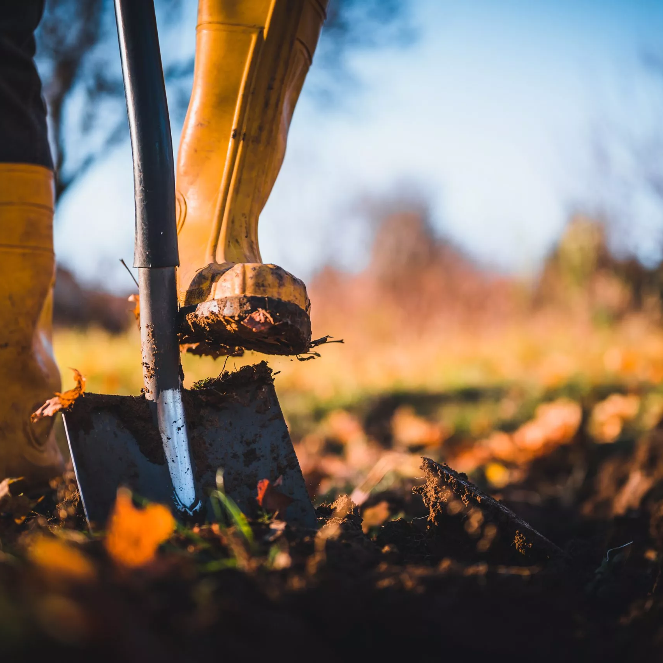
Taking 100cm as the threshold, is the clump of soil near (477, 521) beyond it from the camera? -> No
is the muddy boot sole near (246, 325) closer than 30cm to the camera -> No
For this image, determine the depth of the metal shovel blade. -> 75cm
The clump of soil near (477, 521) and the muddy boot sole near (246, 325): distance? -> 27cm
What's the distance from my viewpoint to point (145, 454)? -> 70cm
